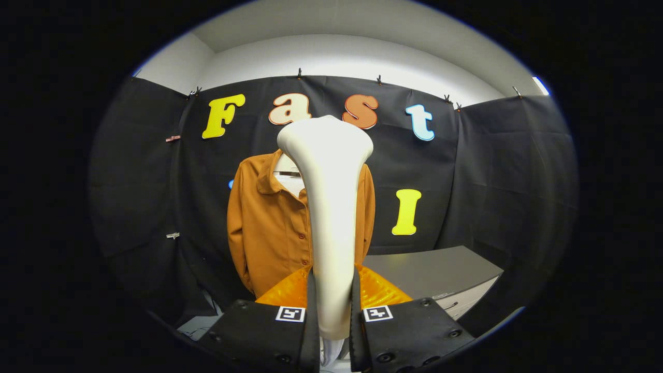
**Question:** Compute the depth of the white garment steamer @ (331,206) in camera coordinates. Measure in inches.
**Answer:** ~4in.

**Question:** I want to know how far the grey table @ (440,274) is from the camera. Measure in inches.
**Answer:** ~16in.

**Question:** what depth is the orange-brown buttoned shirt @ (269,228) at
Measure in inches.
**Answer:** ~17in.

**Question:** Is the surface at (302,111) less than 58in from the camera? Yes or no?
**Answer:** Yes.

